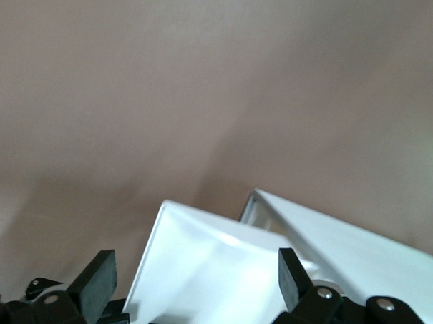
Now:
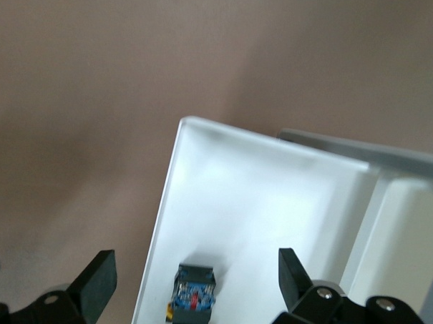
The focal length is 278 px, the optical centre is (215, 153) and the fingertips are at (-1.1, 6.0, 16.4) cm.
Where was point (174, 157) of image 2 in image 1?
[153, 233]
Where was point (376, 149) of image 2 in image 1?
[318, 247]
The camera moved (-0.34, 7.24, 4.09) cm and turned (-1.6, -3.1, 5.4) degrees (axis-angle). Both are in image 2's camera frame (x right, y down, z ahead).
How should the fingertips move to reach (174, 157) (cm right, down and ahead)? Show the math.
Match in image 1: (153, 233)
Lens distortion: small
Without the rotation = (153, 233) rotated by (1.6, 3.1, -5.4) degrees = (176, 229)
Parallax in y = 229 - 157 = 72 px
Pixels from centre = 229 - 153 = 76 px
Depth = (focal length * move down - pixels from centre * move ahead) / parallax = (278 * 7.24 - 76 * 4.09) / 72 = (2012.72 - 310.84) / 72 = 1701.88 / 72 = 23.6 cm
Right of the camera = (x - centre x) * depth / focal length = (174 - 215) * 23.6 / 278 = -3.5 cm
Down from the camera = (y - centre y) * depth / focal length = (157 - 153) * 23.6 / 278 = 0.3 cm
From the fingertips = (right, down, depth) - fingertips = (-3.5, 0.3, 23.6) - (-1.1, 6.0, 16.4) = (-2.4, -5.7, 7.2) cm
Between the fingers? no
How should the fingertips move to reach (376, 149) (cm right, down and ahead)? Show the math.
Match in image 1: (318, 247)
Lens distortion: small
Without the rotation = (318, 247) rotated by (1.6, 3.1, -5.4) degrees = (343, 230)
Parallax in y = 230 - 149 = 81 px
Pixels from centre = 230 - 153 = 77 px
Depth = (focal length * move down - pixels from centre * move ahead) / parallax = (278 * 7.24 - 77 * 4.09) / 81 = (2012.72 - 314.93) / 81 = 1697.79 / 81 = 21.0 cm
Right of the camera = (x - centre x) * depth / focal length = (376 - 215) * 21.0 / 278 = 12.2 cm
Down from the camera = (y - centre y) * depth / focal length = (149 - 153) * 21.0 / 278 = -0.3 cm
From the fingertips = (right, down, depth) - fingertips = (12.2, -0.3, 21.0) - (-1.1, 6.0, 16.4) = (13.3, -6.3, 4.6) cm
Between the fingers? no
